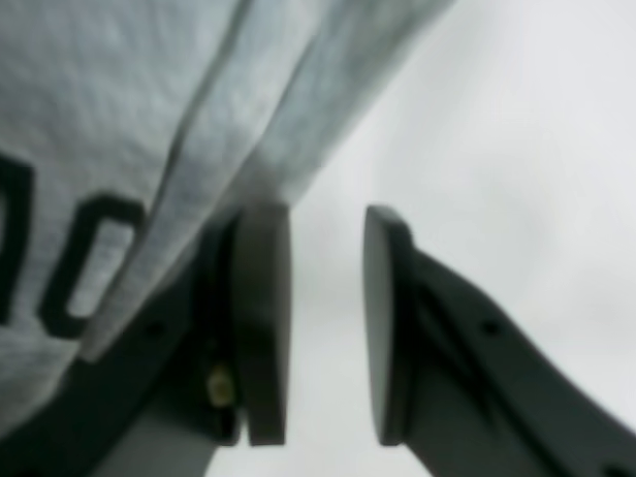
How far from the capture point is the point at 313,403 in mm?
156

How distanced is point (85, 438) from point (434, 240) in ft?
0.366

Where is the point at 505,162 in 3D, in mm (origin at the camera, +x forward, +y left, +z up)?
(153, -50, 20)

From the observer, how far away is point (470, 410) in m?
0.072

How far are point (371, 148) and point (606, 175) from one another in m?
0.064

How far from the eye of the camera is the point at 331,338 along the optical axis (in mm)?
155

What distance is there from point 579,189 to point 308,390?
9.2 centimetres

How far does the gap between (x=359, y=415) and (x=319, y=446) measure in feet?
0.048

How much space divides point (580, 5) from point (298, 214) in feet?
0.300

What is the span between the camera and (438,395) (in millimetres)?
82

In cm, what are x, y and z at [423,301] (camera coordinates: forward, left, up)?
(8.8, -1.7, -1.0)

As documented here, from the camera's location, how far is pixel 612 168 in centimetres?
15.3

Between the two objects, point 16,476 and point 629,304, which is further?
point 629,304

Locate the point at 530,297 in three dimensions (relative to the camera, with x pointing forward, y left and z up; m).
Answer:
(0.155, -0.059, -0.017)

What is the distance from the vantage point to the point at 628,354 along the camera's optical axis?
6.14 inches

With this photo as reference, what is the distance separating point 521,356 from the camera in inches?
2.88

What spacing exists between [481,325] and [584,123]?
0.318ft

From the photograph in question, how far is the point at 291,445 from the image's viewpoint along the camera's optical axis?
15.7 cm

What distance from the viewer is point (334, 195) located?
15.4 centimetres
